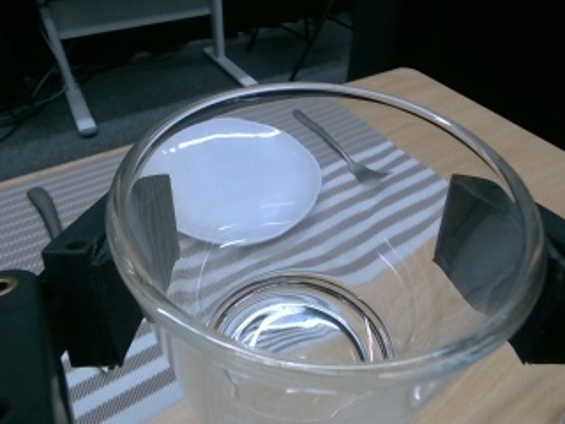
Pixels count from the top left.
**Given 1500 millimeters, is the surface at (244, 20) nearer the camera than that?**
No

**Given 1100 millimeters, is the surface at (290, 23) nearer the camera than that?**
No

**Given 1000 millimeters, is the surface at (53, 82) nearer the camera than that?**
No

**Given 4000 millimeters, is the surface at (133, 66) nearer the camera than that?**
Yes

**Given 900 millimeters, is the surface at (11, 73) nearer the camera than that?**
No

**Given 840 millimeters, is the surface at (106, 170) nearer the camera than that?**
Yes

